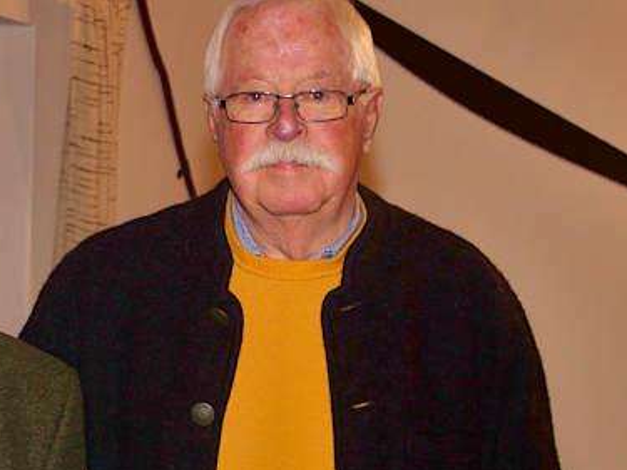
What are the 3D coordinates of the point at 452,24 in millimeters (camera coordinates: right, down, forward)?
(443, -674, 5475)

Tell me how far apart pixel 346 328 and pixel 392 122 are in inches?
139

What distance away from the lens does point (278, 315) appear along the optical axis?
207cm

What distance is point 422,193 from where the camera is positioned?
18.0 feet

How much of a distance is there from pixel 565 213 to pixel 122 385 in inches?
136

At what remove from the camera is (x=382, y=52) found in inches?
219

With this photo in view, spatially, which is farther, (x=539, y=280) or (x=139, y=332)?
(x=539, y=280)

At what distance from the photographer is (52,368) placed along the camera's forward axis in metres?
1.93

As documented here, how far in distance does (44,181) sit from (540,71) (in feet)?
5.78

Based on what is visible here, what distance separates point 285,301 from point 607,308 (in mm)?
3351

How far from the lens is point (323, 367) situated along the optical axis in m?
2.04

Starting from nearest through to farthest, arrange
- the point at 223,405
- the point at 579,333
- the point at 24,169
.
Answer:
1. the point at 223,405
2. the point at 24,169
3. the point at 579,333

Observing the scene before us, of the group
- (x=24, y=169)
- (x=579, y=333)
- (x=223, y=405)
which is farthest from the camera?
(x=579, y=333)

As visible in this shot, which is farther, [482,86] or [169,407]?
[482,86]

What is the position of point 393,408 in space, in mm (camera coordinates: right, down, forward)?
(98, 212, 2041)

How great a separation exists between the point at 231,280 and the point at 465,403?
0.33m

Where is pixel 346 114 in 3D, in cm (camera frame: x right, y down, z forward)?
(4, -15, 206)

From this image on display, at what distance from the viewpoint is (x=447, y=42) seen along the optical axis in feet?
18.0

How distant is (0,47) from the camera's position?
4.43m

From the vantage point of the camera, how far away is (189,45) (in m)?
5.26

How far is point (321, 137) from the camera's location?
203 centimetres

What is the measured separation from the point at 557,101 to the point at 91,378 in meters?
3.51

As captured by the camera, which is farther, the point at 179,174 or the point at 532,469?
the point at 179,174
